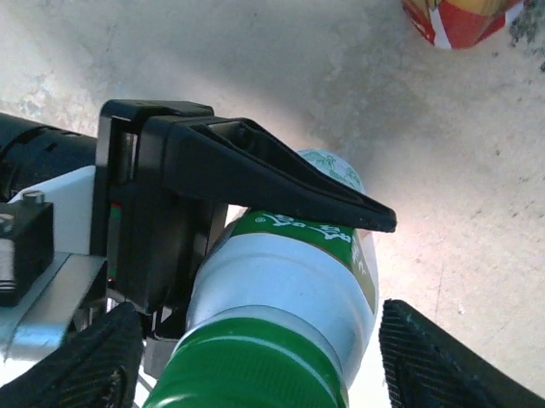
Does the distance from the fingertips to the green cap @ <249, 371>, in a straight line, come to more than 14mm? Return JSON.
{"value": true}
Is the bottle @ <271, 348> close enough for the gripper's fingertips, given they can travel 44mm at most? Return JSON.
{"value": true}
